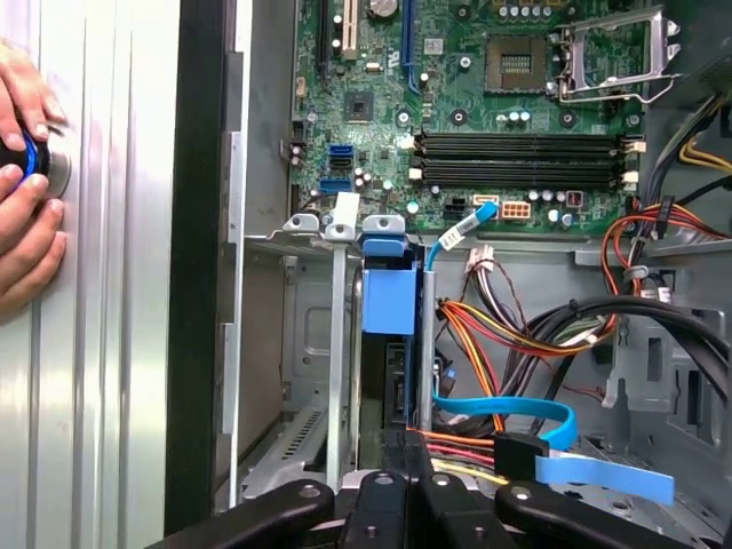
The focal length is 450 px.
Compute the norm of the vector from the blue knob near (32, 160) to the spot at pixel (0, 345).
The spot at pixel (0, 345) lies at a distance from the blue knob near (32, 160) of about 6 inches.
How long would a straight line from the spot at pixel (130, 178) to the spot at pixel (574, 190) be?
The spot at pixel (574, 190) lies at a distance from the spot at pixel (130, 178) of about 13 inches.
How far into the scene is the blue knob near (32, 160), counting from the camera?
From the viewpoint of this photo, the blue knob near (32, 160) is 13 inches away.
Which is closer to the camera if you compare the spot at pixel (189, 52) and the spot at pixel (23, 446)?
Between the spot at pixel (189, 52) and the spot at pixel (23, 446), the lens is nearest to the spot at pixel (189, 52).
Of the spot at pixel (130, 178) and the spot at pixel (574, 190), which has the smaller depth?
Comparing how far the spot at pixel (130, 178) and the spot at pixel (574, 190) are from the camera, the nearer is the spot at pixel (574, 190).
I'd like the distance from the camera to the spot at pixel (0, 345).
The spot at pixel (0, 345) sits 15 inches from the camera.
camera to the spot at pixel (304, 133) distance pls
The camera sees the spot at pixel (304, 133) at a depth of 13 inches.
how far away is the spot at pixel (580, 236) from the camera in this shot
In camera coordinates, the spot at pixel (580, 236) has a depth of 13 inches.
